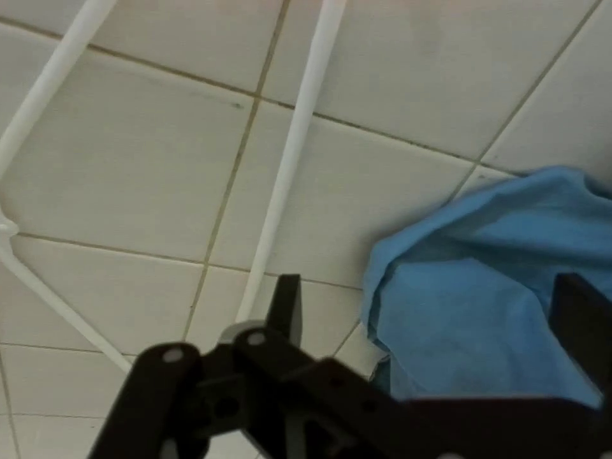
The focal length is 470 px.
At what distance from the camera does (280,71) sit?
0.613 ft

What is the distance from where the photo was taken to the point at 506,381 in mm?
230

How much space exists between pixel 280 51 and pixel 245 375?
0.406ft

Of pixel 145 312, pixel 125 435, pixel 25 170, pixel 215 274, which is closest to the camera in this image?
pixel 125 435

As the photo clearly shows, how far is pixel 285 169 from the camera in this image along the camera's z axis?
21.7cm

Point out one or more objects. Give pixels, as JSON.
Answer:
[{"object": "white hanger", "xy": [296, 136]}]

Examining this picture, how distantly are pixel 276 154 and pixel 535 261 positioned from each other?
151mm

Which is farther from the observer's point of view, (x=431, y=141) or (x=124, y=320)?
(x=124, y=320)

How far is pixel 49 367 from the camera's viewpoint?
0.34 metres

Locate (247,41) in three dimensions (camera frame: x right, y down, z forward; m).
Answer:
(-0.022, -0.070, 0.177)

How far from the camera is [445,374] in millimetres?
239

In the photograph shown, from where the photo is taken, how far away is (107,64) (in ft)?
0.59

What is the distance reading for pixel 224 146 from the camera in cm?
21.1

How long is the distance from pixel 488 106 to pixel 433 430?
167 millimetres

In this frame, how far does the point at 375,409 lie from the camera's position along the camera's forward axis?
0.08m

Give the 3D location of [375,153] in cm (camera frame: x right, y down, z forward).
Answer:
(3.3, -3.6, 21.9)

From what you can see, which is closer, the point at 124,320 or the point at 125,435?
the point at 125,435

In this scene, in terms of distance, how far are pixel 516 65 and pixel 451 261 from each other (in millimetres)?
105
